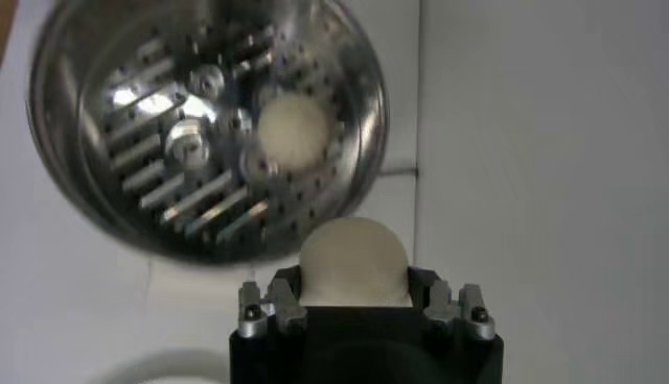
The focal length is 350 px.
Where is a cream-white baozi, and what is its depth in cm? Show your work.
Position in the image: (351, 261)
Endpoints: (300, 261), (408, 261)
Span in the image = 408 - 300 = 108 px
True span ~ 7.1 cm
Depth = focal length * true span / span in the image = 350 * 7.1 / 108 = 23.0 cm
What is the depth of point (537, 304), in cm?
62.2
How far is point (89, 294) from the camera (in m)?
0.430
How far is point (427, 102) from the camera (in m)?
0.617
